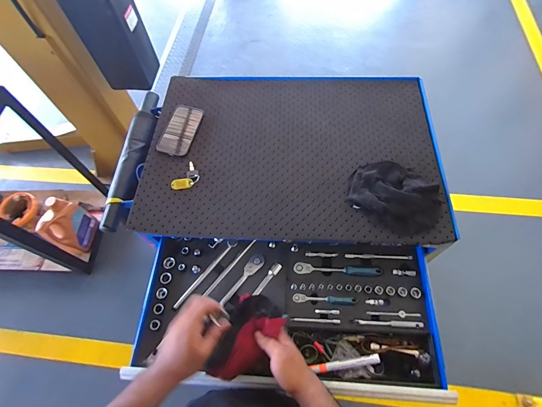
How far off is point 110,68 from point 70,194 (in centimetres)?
89.5

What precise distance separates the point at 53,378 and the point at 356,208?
5.316 ft

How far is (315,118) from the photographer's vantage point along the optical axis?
77.9cm

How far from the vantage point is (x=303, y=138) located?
74.9 cm

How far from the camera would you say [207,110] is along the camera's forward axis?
80.9cm

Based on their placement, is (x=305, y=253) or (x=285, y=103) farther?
(x=285, y=103)

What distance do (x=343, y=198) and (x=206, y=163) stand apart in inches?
12.87

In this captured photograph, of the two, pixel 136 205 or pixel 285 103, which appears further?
pixel 285 103

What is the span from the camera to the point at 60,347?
1461 millimetres

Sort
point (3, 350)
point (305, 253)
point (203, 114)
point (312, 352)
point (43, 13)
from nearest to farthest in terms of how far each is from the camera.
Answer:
point (312, 352)
point (305, 253)
point (203, 114)
point (43, 13)
point (3, 350)

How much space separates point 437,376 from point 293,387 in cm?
29.7

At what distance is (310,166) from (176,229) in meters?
0.329

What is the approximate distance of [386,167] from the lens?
67.1cm

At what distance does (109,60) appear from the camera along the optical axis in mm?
1265

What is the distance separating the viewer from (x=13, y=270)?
163.9 centimetres

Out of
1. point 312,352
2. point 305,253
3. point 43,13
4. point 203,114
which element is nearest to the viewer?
point 312,352

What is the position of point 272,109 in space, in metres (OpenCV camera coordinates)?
(0.003, -0.245, 0.802)

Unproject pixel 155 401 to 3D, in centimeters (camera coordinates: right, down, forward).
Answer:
(-17.8, 30.6, 47.5)

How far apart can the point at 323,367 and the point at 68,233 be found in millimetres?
1492

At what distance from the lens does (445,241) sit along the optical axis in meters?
0.604

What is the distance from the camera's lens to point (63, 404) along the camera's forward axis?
136.8 centimetres

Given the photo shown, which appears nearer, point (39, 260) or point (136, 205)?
point (136, 205)

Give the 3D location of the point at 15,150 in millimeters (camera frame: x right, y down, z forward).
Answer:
(-1819, -374, 2185)
